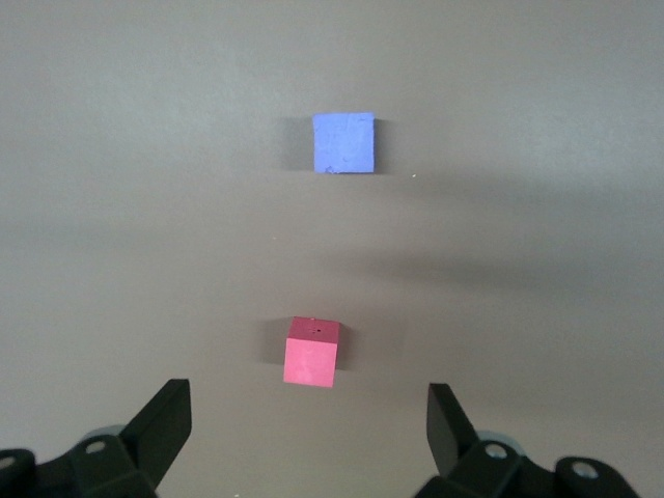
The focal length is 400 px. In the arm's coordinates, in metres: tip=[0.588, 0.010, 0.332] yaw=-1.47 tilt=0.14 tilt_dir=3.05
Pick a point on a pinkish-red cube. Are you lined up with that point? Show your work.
Pinkish-red cube: at (312, 353)
Going straight down, the gripper lands at: (333, 243)
Gap right in the image ≈ -0.026 m
Gap up in the image ≈ -0.120 m
Image right, in the arm's axes = (cos(yaw), sin(yaw)) = (cos(-1.47), sin(-1.47)) = (0.101, -0.995)
Image up, in the arm's axes = (-sin(yaw), cos(yaw)) = (0.995, 0.101)
Move = gap right × image right + gap up × image up = -0.026 × (0.101, -0.995) + (-0.120) × (0.995, 0.101) = (-0.122, 0.014) m
Target = tip + move = (0.588, 0.010) + (-0.122, 0.014) = (0.466, 0.024) m
Length of the move = √((-0.122)² + 0.014²) = 0.123 m
Lined up (within 0.02 m)? 0.123 ≥ 0.02, so no
